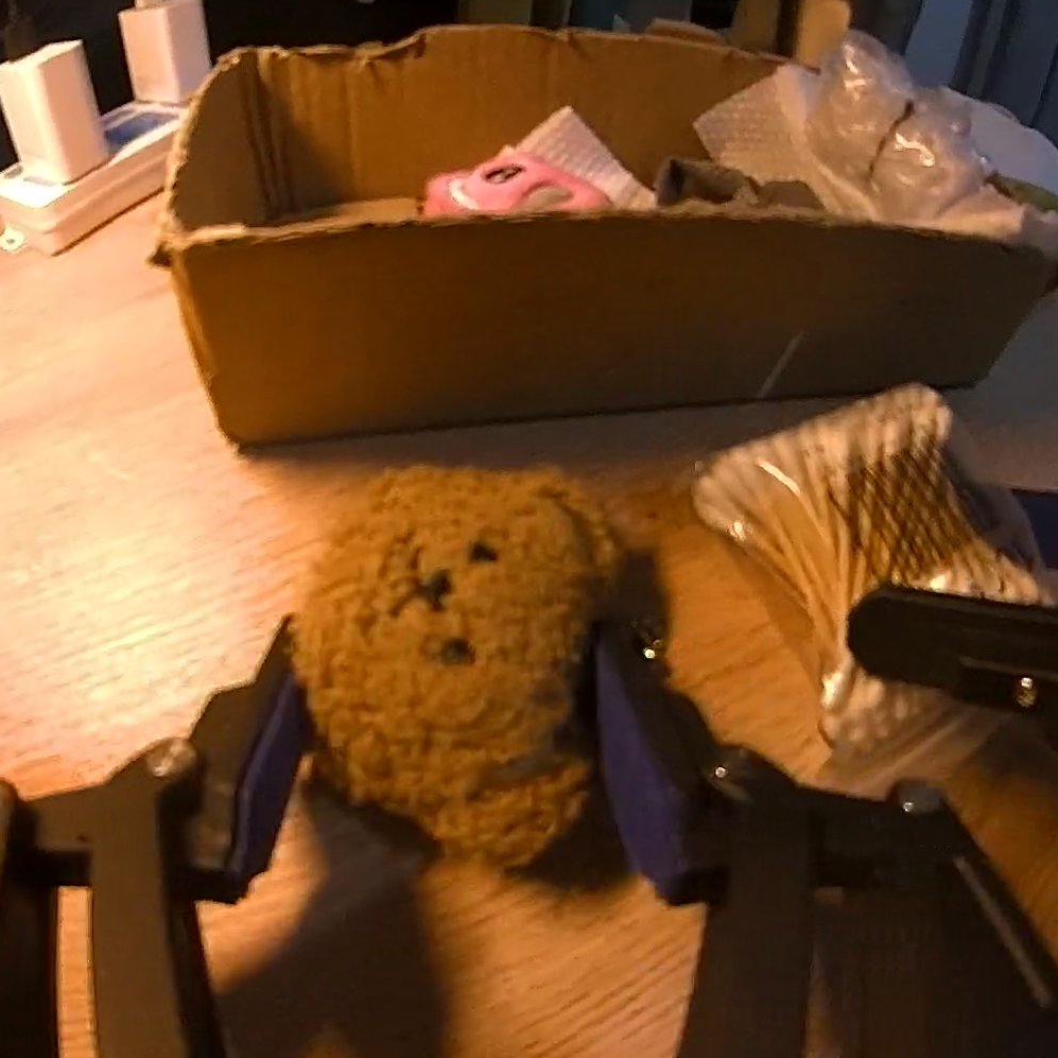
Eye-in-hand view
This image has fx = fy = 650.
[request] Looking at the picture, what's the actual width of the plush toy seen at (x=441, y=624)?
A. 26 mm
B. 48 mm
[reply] B
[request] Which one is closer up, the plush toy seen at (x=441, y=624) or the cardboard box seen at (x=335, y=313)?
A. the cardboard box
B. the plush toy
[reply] B
